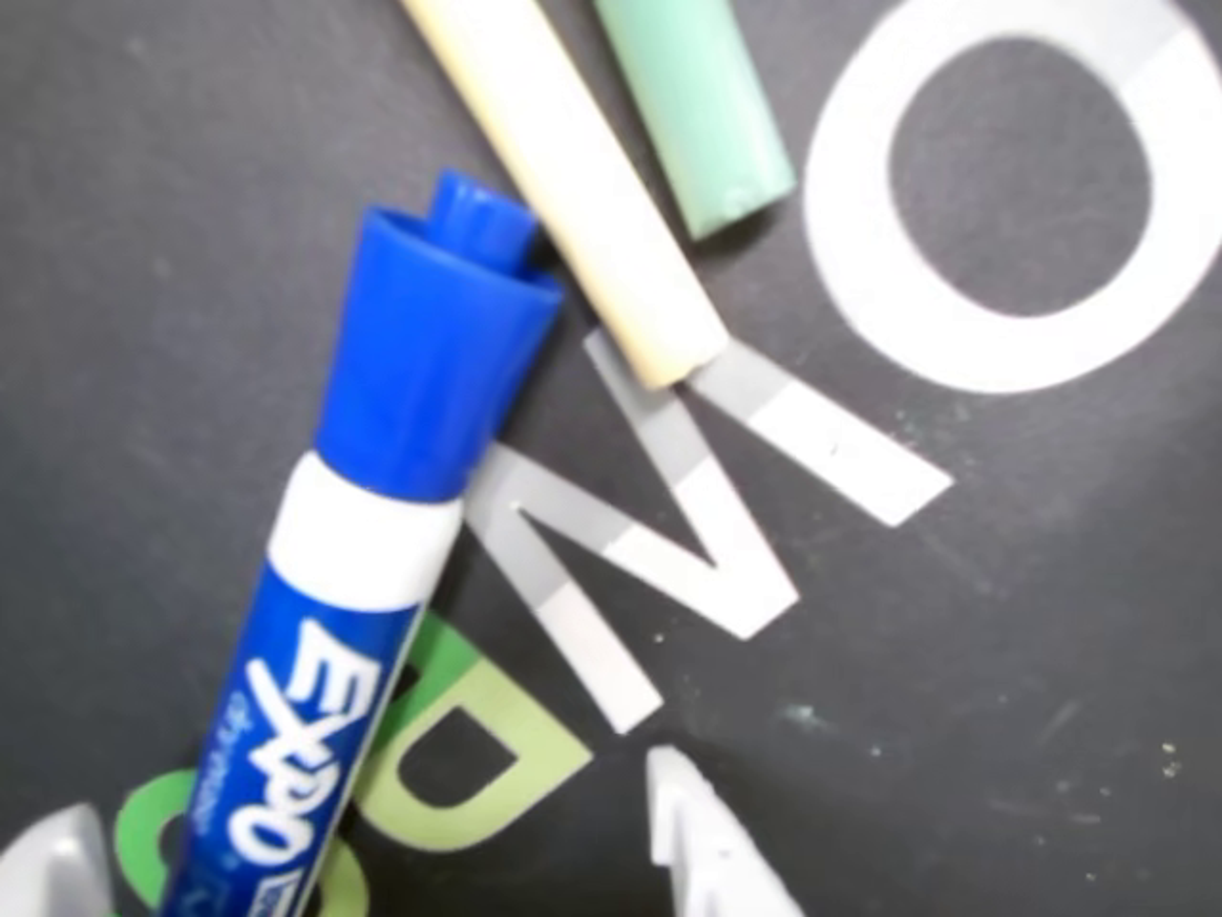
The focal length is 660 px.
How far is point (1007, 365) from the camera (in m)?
0.068
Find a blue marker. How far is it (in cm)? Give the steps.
Position in the image: (356, 593)
Endpoints: (271, 533), (434, 583)
Span in the image = √((434 − 271)² + (583 − 533)²) = 170 px
Real span ≈ 1.6 cm
Depth = focal length × real span / span in the image = 660 × 1.6 / 170 = 6.2 cm
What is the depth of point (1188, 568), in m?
0.074
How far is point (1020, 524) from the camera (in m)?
0.073
